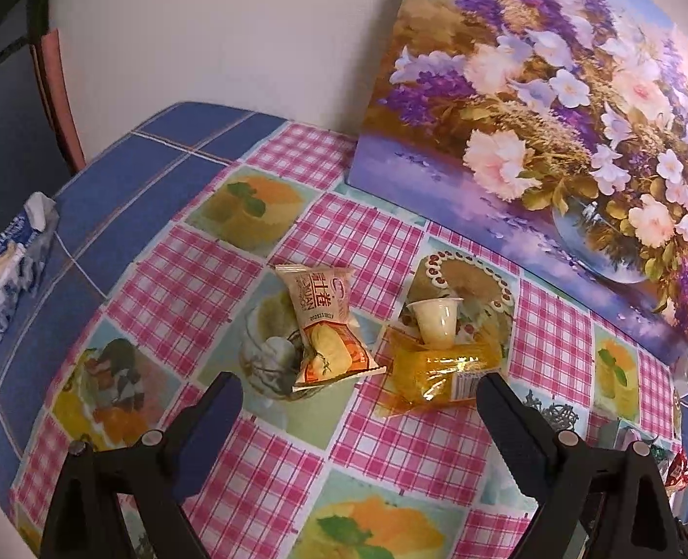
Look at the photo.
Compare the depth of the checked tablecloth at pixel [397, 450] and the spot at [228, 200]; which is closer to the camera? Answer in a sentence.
The checked tablecloth at pixel [397, 450] is in front.
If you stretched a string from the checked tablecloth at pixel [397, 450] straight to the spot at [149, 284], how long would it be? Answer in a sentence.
It's about 26.2 cm.
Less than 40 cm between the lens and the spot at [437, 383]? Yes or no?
Yes
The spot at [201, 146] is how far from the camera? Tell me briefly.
Roughly 37.3 cm from the viewpoint.
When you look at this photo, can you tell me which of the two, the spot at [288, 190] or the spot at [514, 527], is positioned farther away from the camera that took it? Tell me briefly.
The spot at [288, 190], I'd say.
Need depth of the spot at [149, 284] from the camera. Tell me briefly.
24.4 cm from the camera.
